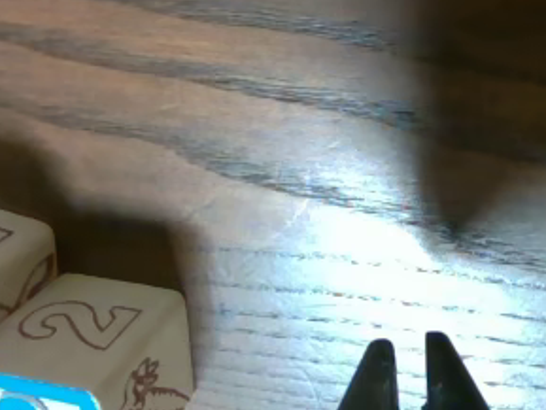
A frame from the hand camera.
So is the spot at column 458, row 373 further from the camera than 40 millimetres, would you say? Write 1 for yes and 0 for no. 1
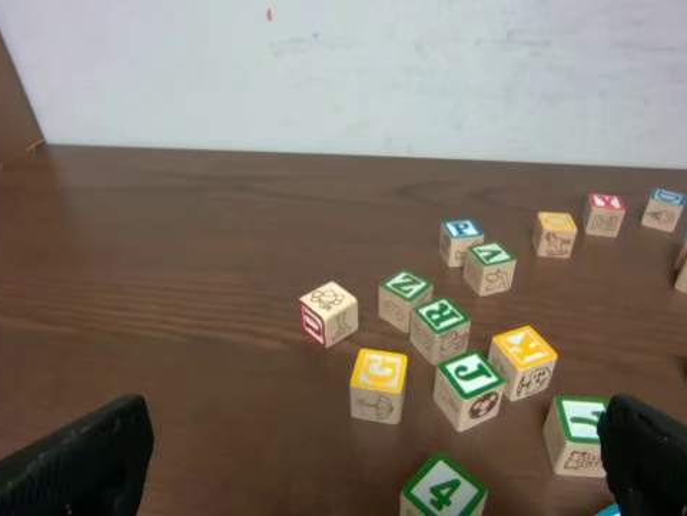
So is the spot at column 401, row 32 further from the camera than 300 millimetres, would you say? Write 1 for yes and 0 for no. 1
